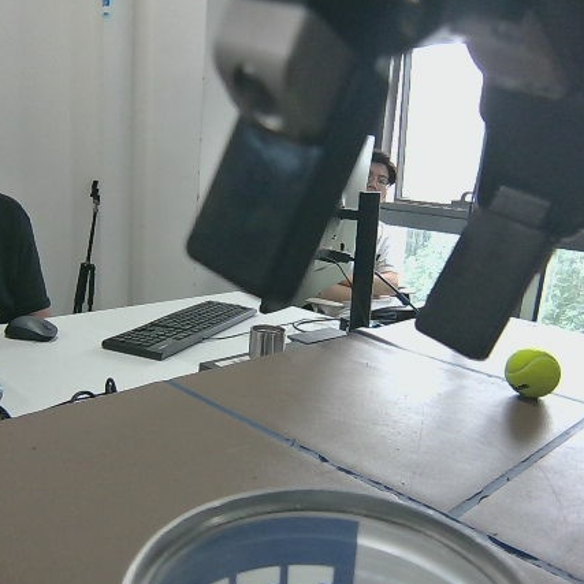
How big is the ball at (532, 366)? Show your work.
Physical size ≈ 6.2 cm
Edge pixels: (532, 349), (532, 397)
Size in the image = 397 - 349 = 48 px
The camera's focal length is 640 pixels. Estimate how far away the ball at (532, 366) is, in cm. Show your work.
Distance = focal length · physical size / size in the image = 640 · 6.2 / 48 = 82.7 cm
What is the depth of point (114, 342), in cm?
123.1
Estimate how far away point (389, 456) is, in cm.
65.3
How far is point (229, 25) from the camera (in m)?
0.146
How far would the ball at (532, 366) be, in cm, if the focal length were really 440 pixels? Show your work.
Distance = focal length · physical size / size in the image = 440 · 6.2 / 48 = 56.8 cm
